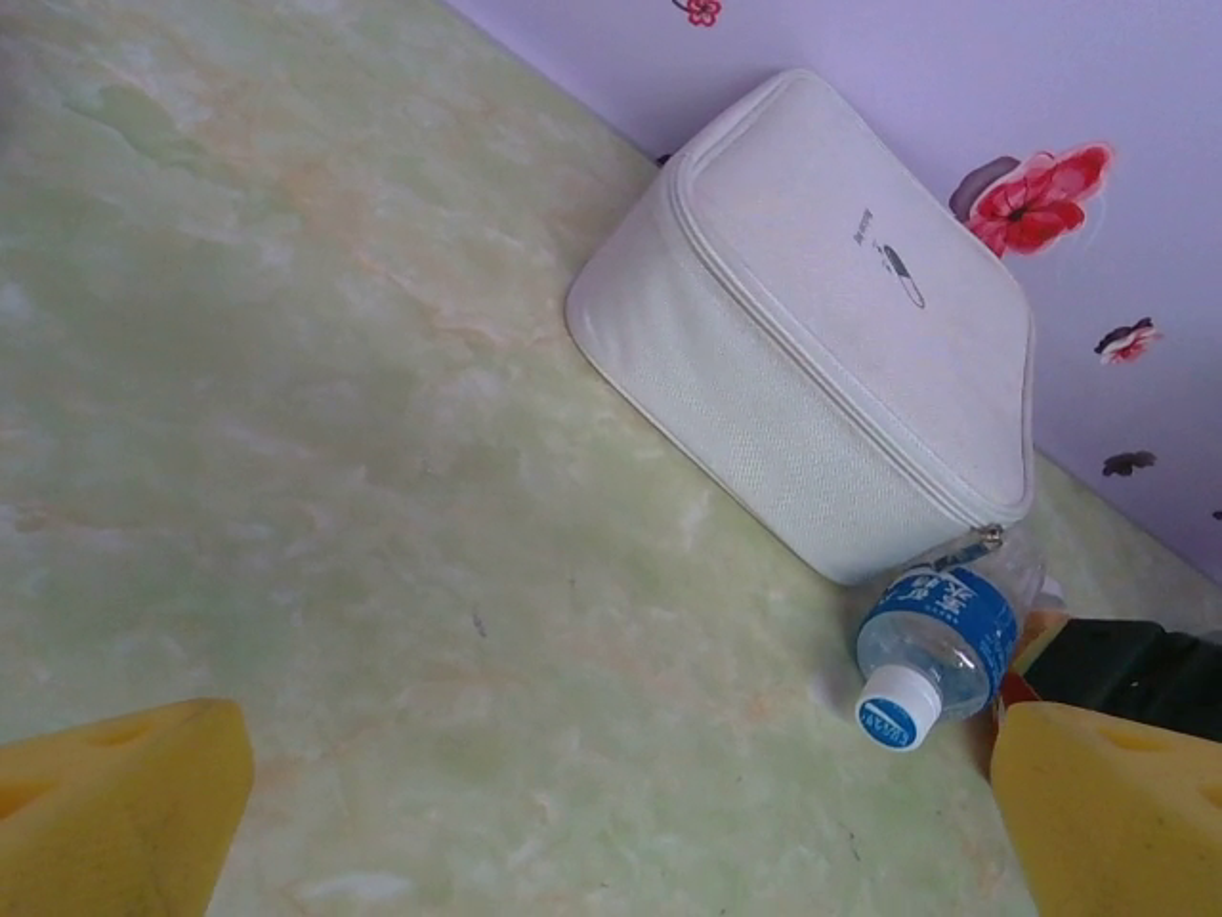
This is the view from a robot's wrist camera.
To describe the white box at (787, 304) compared to the blue-labelled bottle at (940, 635) in real life, which word is accurate, smaller or bigger?
bigger

If a list named the white box at (787, 304) as the bulky one and the blue-labelled bottle at (940, 635) as the compact one, would the list contain an error?
no

